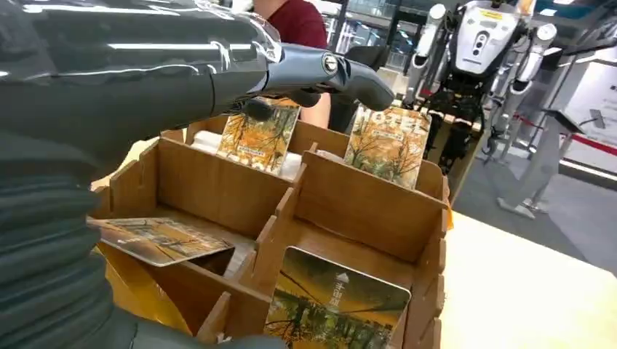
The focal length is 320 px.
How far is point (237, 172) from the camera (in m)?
0.21
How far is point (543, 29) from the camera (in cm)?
154.2
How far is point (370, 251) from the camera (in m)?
0.23
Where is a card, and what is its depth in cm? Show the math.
Location: (337, 308)
Endpoints: (275, 290), (391, 334)
Size in pixels = sqrt((391 - 275)**2 + (334 - 290)**2) = 124 px
Actual size ~ 5.1 cm
Depth = focal length * actual size / size in pixels = 320 * 5.1 / 124 = 13.2 cm
